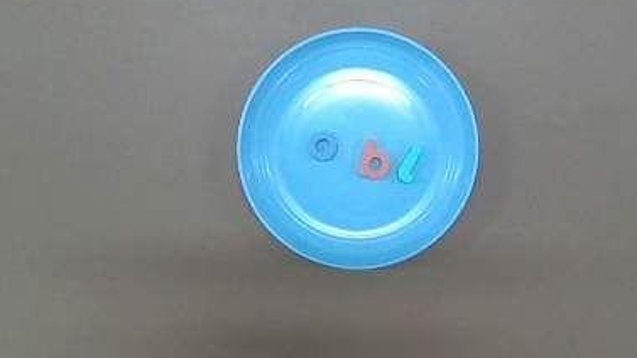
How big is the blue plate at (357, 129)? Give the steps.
Actual span ≈ 19.5 cm
Opposite edges: (358, 29), (358, 267)
Span in the image = 267 - 29 = 238 px
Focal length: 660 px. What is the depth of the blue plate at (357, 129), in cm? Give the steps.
Depth = focal length × actual span / span in the image = 660 × 19.5 / 238 = 54.1 cm
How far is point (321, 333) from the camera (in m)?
0.578
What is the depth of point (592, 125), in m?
0.557
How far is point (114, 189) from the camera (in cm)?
56.0
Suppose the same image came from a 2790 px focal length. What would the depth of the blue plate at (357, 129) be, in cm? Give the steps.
Depth = focal length × actual span / span in the image = 2790 × 19.5 / 238 = 228.6 cm
